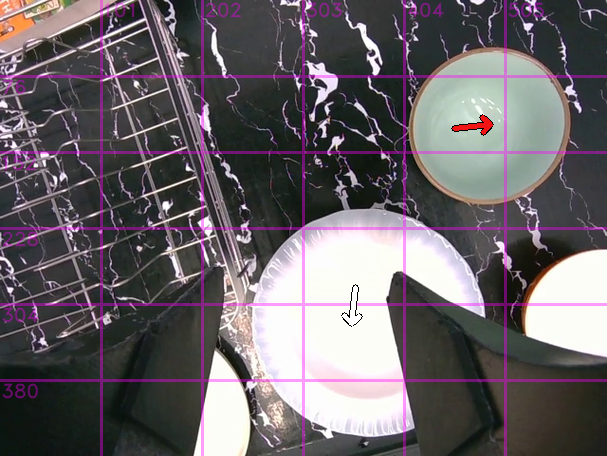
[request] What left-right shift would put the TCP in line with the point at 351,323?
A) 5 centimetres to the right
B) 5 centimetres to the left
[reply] A
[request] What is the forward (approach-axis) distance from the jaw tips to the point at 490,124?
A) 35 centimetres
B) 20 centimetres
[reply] B
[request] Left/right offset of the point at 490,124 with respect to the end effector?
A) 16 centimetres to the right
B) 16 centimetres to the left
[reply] A
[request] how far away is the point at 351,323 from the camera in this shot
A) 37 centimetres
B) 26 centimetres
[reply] A
